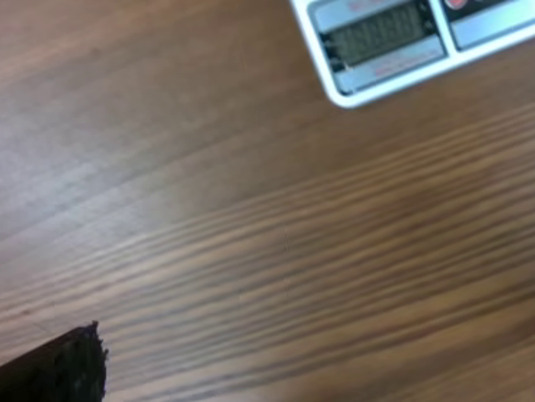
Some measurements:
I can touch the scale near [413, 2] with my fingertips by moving 5 cm to the right, 5 cm up and 22 cm forward.
